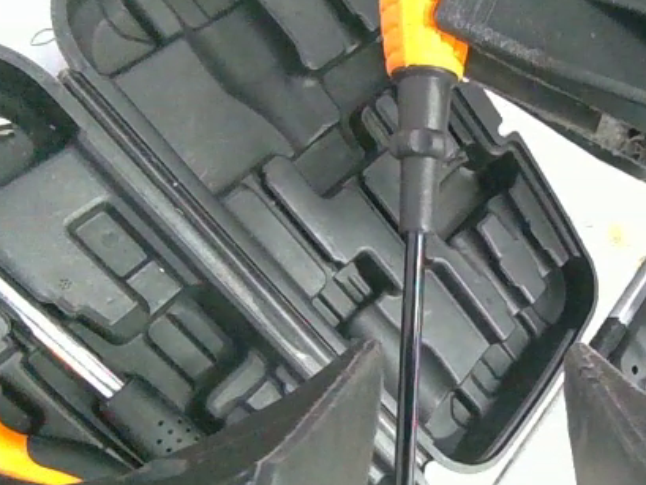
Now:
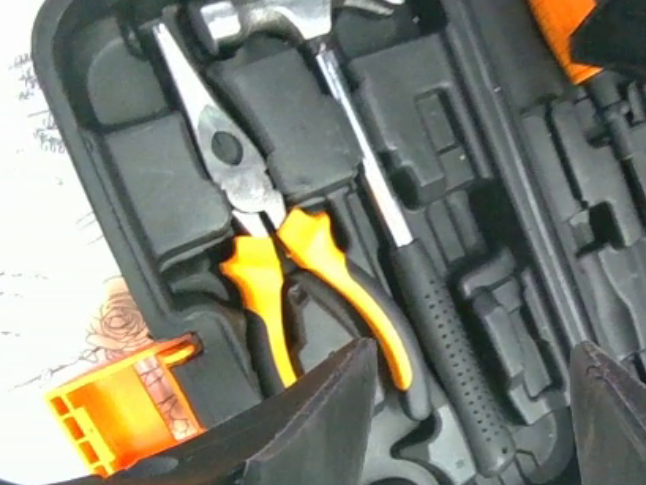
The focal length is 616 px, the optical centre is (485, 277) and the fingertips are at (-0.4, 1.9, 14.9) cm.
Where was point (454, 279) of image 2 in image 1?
[201, 399]
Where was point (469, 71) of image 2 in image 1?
[131, 175]
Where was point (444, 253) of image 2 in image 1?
[184, 373]
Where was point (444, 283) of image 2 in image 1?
[182, 415]
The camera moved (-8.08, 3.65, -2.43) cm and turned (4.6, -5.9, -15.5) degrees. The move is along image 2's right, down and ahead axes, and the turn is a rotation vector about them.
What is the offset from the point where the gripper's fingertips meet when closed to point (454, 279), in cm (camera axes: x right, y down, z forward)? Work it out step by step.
Same point in image 1: (201, 399)
Lens distortion: small
Corrected for the turn = (201, 399) rotated by (-4.6, 5.9, 15.5) degrees = (243, 374)
Disparity in x = 243 - 454 = -211 px
Pixels from centre = 243 - 485 = -242 px
Depth = (focal length × move right - pixels from centre × move ahead) / disparity = (616 × (-8.08) - (-242) × (-2.43)) / (-211) = (-4977.28 - 588.06) / (-211) = -5565.34 / (-211) = 26.4 cm
Right of the camera = (x - centre x) × depth / focal length = (454 - 485) × 26.4 / 616 = -1.3 cm
Down from the camera = (y - centre y) × depth / focal length = (279 - 277) × 26.4 / 616 = 0.1 cm
Offset = (right, down, depth) - fingertips = (-1.3, 0.1, 26.4) - (-0.4, 1.9, 14.9) = (-0.9, -1.8, 11.5) cm
Would closing now pinch that exact spot? no
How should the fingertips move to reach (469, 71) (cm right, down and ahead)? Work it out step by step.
Same point in image 1: (131, 175)
Lens distortion: small
Corrected for the turn = (131, 175) rotated by (-4.6, 5.9, 15.5) degrees = (245, 152)
Disparity in x = 245 - 469 = -224 px
Pixels from centre = 245 - 485 = -240 px
Depth = (focal length × move right - pixels from centre × move ahead) / disparity = (616 × (-8.08) - (-240) × (-2.43)) / (-224) = (-4977.28 - 583.2) / (-224) = -5560.48 / (-224) = 24.8 cm
Right of the camera = (x - centre x) × depth / focal length = (469 - 485) × 24.8 / 616 = -0.6 cm
Down from the camera = (y - centre y) × depth / focal length = (71 - 277) × 24.8 / 616 = -8.3 cm
Offset = (right, down, depth) - fingertips = (-0.6, -8.3, 24.8) - (-0.4, 1.9, 14.9) = (-0.2, -10.2, 9.9) cm
Would closing now pinch that exact spot? no
